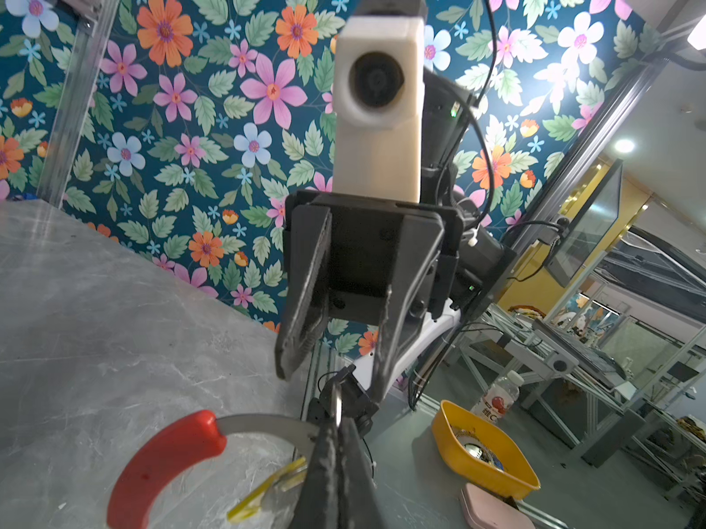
[request] Under 12 centimeters from the camera, the surface at (362, 503)? Reply YES or NO.
[reply] YES
[request] what's the real distance the surface at (362, 503) to the surface at (439, 180)
[reply] approximately 22.5 centimeters
[request] Would you say the surface at (154, 46) lies more than 40 centimeters from where the camera is? Reply YES or NO.
[reply] YES
[request] How much distance separates the camera from the surface at (551, 111)?
[reply] approximately 65.3 centimeters
[request] Do you think the surface at (115, 245) or the surface at (439, 180) is closer to the camera?
[reply] the surface at (439, 180)
[request] What's the distance from my viewpoint to the surface at (520, 194)?
[reply] approximately 70.1 centimeters
[request] How far is the surface at (217, 221) from where the picture was taken?
[reply] approximately 71.2 centimeters
[request] The surface at (115, 245) from the surface at (154, 46), distance?
[reply] approximately 40.9 centimeters
